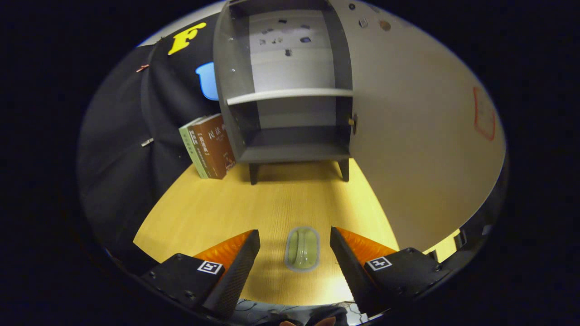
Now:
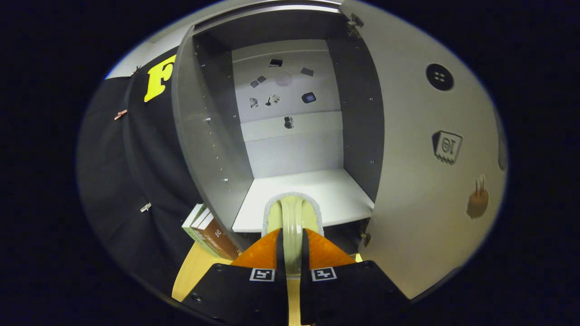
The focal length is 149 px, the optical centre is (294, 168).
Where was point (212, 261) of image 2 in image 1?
[196, 186]
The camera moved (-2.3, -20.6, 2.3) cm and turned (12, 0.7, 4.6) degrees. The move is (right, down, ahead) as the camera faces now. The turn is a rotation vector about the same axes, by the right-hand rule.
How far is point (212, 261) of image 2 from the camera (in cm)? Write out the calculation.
In image 1: (196, 186)
Lens distortion: too large to triangulate
Depth ≈ 35.0 cm
